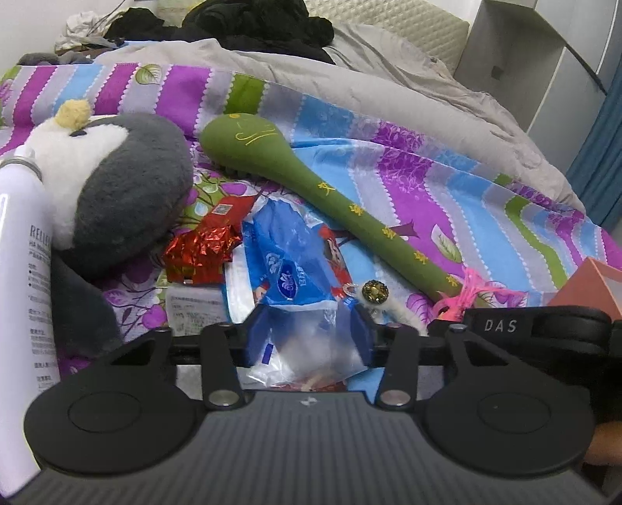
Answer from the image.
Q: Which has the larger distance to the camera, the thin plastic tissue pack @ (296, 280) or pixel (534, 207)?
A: pixel (534, 207)
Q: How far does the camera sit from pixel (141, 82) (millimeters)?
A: 314 millimeters
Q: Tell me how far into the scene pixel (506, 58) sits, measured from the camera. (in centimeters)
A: 136.4 centimeters
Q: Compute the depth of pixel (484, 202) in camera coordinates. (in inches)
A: 16.0 inches
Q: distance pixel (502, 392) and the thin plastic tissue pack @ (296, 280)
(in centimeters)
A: 12.0 centimeters
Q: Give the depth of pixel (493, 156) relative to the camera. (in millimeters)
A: 444 millimeters
